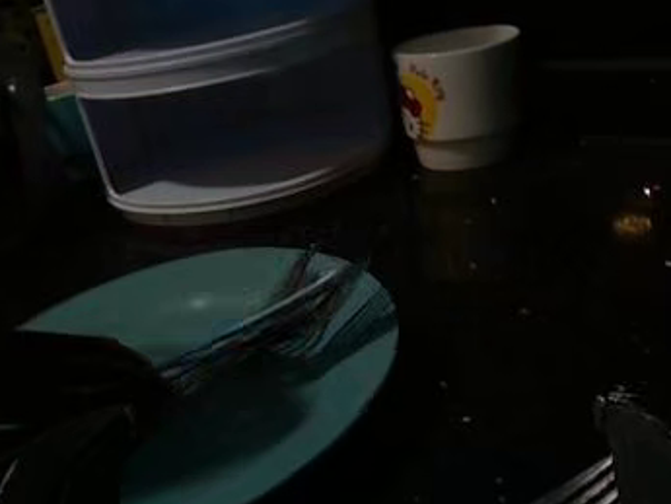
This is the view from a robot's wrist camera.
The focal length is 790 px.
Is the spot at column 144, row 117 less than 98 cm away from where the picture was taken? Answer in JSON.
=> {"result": true}
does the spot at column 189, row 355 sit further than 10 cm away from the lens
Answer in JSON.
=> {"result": true}
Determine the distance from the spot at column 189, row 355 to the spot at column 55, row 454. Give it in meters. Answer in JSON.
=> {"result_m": 0.255}
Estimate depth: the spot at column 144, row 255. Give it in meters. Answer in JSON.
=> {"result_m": 0.518}
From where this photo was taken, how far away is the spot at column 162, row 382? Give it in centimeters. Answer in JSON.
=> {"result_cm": 31.4}
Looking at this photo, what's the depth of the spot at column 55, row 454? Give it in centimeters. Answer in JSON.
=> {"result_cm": 8.5}
